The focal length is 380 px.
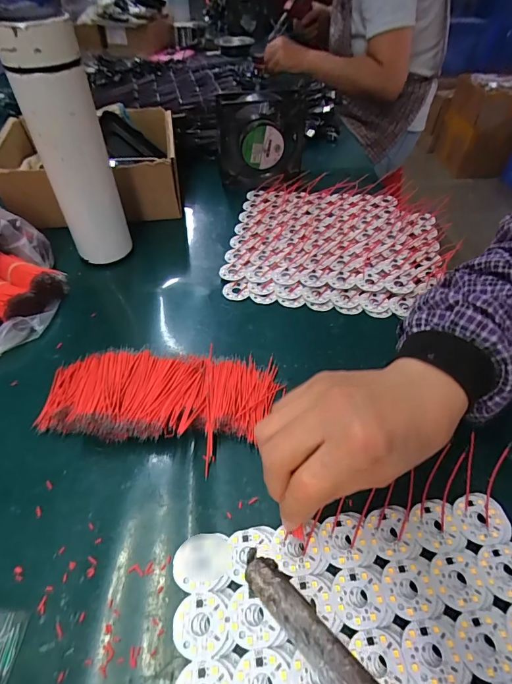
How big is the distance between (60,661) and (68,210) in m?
0.380

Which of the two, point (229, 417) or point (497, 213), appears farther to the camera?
point (497, 213)

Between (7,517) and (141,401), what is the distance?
116 millimetres

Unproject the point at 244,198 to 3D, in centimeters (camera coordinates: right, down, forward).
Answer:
(-1.7, -20.6, 54.9)

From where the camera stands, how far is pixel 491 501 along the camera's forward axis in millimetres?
261

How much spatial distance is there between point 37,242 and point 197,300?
0.637 ft

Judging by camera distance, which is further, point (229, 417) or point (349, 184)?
point (349, 184)

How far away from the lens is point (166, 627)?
0.222m

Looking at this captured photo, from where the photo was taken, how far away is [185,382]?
1.015ft

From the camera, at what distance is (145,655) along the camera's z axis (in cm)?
21.4

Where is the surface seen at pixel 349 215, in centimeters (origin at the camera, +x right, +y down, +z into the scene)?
(12.5, -16.8, 50.7)

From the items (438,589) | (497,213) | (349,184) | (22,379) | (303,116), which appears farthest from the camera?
(497,213)

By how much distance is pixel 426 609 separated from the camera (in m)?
0.220

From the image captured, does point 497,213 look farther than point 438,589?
Yes

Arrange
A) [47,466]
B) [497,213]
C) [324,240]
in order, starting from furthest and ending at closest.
[497,213]
[324,240]
[47,466]

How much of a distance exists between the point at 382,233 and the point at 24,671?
50.3 cm

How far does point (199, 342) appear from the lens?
0.375 m

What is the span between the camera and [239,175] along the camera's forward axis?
1.854 feet

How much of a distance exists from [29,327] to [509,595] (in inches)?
16.98

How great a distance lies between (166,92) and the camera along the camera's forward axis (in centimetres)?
59.1

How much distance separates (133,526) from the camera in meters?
0.260

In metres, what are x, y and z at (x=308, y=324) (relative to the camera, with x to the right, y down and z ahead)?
(0.054, -0.018, 0.391)

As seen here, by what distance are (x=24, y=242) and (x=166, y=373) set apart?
0.248 metres
